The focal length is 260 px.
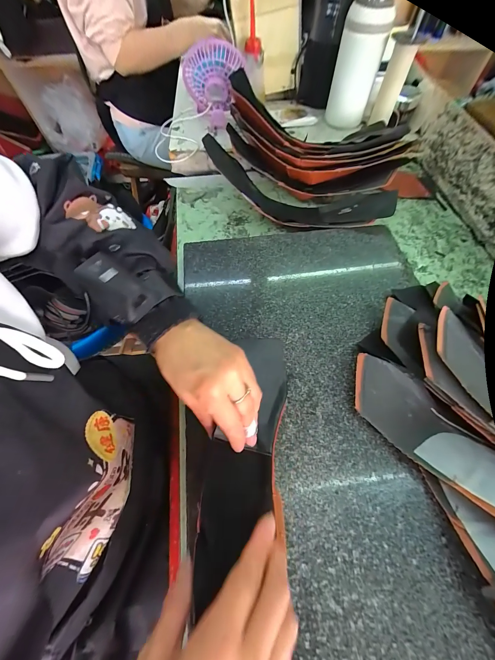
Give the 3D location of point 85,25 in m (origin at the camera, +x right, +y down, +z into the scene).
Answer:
(-0.428, -0.804, 0.676)

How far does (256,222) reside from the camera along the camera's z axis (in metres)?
0.466

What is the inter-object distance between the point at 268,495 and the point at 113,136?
1.276 m

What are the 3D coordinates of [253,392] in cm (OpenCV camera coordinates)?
(0.6, 5.6, 23.2)

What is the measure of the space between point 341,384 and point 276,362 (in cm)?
8.0

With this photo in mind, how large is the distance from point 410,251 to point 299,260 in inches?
8.28

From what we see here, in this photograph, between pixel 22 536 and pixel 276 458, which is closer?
pixel 22 536

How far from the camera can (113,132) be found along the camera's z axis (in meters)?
0.960

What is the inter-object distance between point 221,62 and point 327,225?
367mm

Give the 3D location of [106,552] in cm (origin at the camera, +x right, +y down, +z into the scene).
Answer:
(-13.7, 21.6, 24.8)

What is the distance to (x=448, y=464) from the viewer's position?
0.778 feet

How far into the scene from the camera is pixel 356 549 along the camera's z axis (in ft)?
0.741

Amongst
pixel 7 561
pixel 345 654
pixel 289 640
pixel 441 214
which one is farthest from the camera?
pixel 441 214

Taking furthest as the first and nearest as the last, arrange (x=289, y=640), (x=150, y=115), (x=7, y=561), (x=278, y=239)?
(x=150, y=115), (x=278, y=239), (x=289, y=640), (x=7, y=561)

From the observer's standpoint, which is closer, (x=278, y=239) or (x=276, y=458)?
(x=276, y=458)

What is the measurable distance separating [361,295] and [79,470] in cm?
35.8

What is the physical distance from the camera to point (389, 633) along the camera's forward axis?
20.2 centimetres

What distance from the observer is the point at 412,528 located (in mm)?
233

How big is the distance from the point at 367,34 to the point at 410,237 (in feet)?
1.276

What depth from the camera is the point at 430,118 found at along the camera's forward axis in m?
0.538

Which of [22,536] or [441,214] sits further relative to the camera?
[441,214]

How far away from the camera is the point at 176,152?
0.528 meters

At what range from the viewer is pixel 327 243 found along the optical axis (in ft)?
1.325
